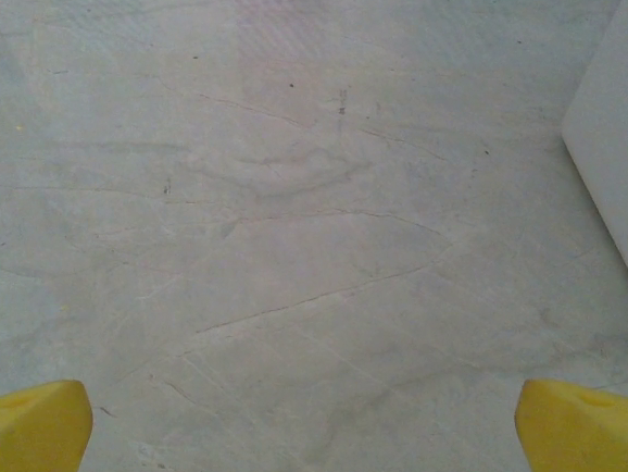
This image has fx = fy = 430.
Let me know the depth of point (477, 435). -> 5.6 inches
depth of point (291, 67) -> 11.2 inches
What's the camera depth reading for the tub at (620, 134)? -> 7.7 inches
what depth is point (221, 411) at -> 5.6 inches
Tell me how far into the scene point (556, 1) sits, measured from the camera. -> 14.9 inches
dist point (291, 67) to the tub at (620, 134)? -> 7.4 inches
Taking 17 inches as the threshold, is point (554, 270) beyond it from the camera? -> no
